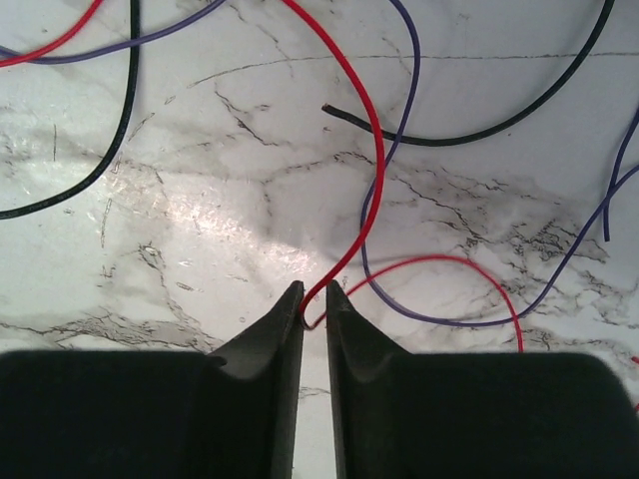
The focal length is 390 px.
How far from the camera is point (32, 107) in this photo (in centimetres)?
13.6

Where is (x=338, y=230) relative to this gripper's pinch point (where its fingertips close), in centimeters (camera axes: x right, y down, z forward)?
(1.3, -2.3, 1.6)

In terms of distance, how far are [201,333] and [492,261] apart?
5.48 inches

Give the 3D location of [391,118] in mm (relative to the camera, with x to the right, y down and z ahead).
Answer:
(26, -46, 145)

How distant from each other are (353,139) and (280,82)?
3.4cm

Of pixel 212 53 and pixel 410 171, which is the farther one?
pixel 410 171

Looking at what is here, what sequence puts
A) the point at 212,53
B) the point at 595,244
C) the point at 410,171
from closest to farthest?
1. the point at 212,53
2. the point at 410,171
3. the point at 595,244

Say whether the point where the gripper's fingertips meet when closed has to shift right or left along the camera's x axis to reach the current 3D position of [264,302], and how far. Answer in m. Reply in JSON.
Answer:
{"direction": "left", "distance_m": 0.021}

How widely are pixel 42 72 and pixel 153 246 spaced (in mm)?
72

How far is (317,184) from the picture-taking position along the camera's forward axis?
155mm

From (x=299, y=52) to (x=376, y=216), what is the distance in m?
0.07

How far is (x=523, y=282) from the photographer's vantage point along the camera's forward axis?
0.602ft

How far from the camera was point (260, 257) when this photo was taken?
0.554ft

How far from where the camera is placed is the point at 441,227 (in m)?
0.17

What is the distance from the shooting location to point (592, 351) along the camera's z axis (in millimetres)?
207

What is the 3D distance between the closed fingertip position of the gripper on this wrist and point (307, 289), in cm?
2.9

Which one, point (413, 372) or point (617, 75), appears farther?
point (617, 75)

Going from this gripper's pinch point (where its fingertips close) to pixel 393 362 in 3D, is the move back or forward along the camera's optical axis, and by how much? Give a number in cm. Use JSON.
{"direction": "back", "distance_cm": 10.9}

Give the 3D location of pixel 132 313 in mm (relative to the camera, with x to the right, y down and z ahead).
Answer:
(-86, 33, 178)

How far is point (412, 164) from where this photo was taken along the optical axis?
0.505ft

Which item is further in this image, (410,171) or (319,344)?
(319,344)

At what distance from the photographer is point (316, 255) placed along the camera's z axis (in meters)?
0.17

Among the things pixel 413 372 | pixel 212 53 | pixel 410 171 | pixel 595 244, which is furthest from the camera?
pixel 595 244

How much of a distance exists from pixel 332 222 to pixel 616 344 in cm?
17.0

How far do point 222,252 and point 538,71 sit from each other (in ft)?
0.46

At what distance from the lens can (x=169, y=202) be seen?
0.15 metres

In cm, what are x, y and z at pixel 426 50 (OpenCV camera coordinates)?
(3.7, -6.7, 13.6)
